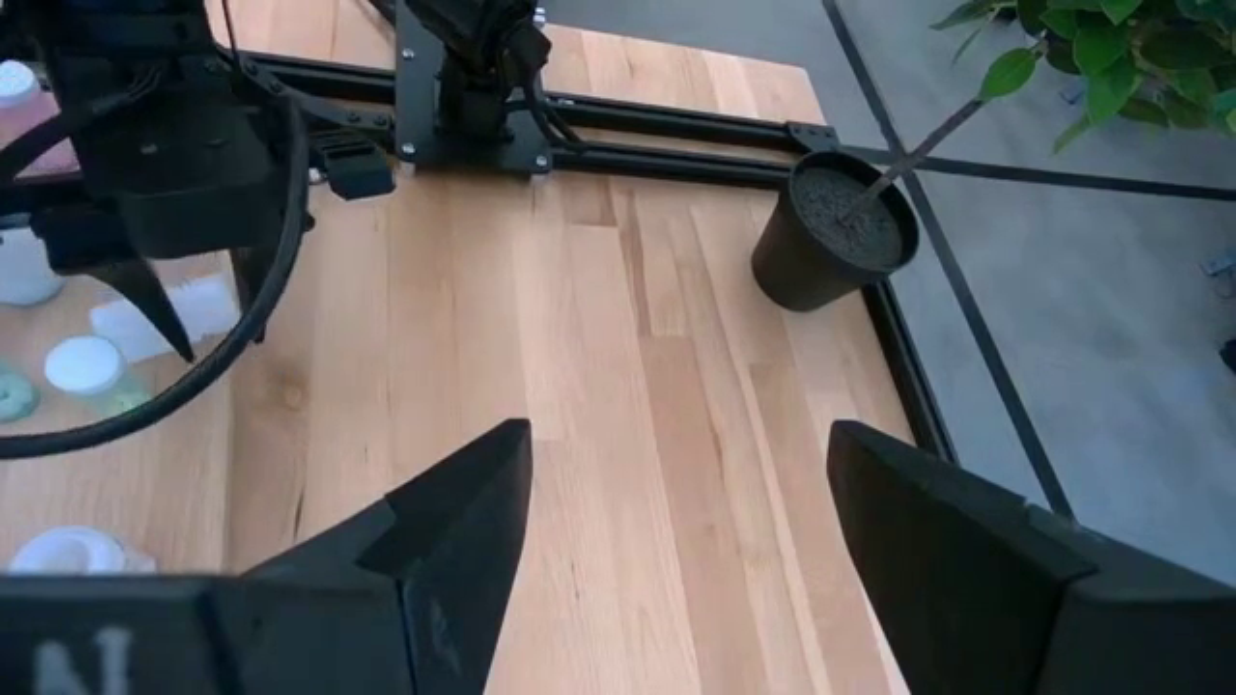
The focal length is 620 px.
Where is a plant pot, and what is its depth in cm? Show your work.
Pixel: (814, 269)
Endpoints: (798, 164), (853, 289)
Size in pixels = sqrt((853 - 798)**2 + (289 - 164)**2) = 137 px
Physical size ~ 11.6 cm
Depth = focal length * physical size / size in pixels = 620 * 11.6 / 137 = 52.5 cm
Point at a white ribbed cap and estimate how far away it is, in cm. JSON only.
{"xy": [20, 83], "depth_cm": 32.7}
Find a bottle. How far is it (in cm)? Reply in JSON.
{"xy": [87, 373], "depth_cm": 27.5}
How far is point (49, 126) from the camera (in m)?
0.209
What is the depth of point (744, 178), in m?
0.619
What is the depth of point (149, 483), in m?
0.316
